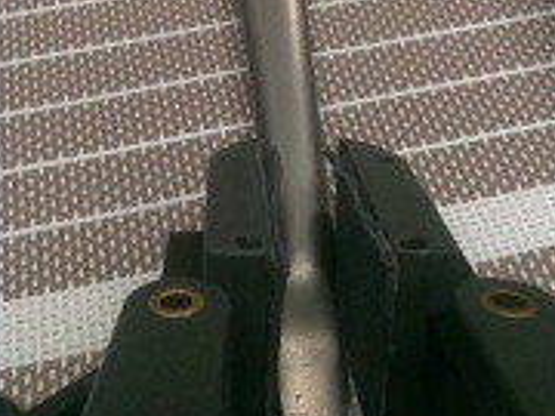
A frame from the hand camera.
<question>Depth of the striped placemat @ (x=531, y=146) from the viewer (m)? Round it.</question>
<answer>0.12 meters</answer>
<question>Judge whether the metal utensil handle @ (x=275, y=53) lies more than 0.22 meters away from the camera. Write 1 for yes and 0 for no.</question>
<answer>0</answer>
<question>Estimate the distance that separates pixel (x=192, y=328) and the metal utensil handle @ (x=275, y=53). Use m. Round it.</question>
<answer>0.06 meters</answer>
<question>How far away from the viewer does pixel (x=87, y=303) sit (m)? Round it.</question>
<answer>0.11 meters</answer>
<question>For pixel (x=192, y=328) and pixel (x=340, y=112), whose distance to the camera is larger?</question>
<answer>Pixel (x=340, y=112)</answer>
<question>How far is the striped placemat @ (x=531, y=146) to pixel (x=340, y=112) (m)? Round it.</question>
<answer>0.04 meters</answer>
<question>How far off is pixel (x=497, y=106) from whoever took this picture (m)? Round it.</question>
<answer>0.13 meters</answer>
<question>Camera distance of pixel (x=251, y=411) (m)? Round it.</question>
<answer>0.08 meters</answer>
